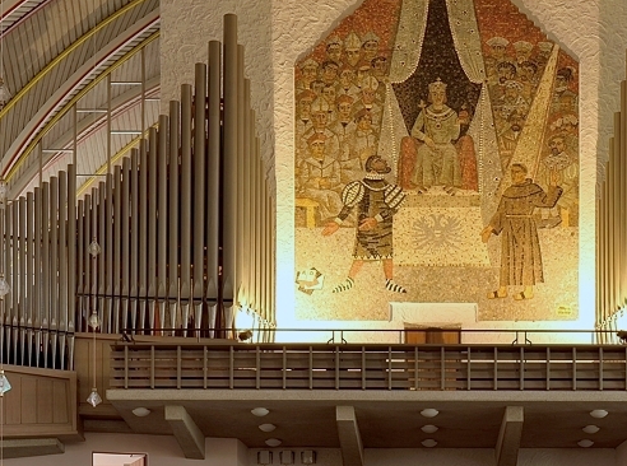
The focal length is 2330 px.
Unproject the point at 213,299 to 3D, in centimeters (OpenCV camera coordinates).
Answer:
(-161, 108, 3768)

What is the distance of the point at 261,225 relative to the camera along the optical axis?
3935cm

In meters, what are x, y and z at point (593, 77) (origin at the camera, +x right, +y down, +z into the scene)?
(4.86, -2.71, 40.22)

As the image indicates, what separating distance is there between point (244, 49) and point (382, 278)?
4.77 m

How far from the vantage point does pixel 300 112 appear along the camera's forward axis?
4051 cm

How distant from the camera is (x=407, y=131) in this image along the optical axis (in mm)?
40390

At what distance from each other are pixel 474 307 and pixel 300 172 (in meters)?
3.86

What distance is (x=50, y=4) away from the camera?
4379 centimetres

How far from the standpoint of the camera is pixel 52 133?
49.9m

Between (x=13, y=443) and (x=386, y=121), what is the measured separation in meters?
8.52

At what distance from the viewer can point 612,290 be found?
126ft

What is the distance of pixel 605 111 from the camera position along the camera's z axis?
1584 inches

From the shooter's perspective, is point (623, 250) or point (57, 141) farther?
point (57, 141)

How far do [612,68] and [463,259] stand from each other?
4.30m

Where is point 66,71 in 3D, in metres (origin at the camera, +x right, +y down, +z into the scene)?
(-4.91, -3.21, 46.65)

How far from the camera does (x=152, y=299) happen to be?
3773 cm

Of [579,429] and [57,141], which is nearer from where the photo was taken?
[579,429]

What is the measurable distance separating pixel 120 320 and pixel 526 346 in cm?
662

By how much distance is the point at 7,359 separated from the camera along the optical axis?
3782cm

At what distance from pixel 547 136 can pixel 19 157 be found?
40.7 ft
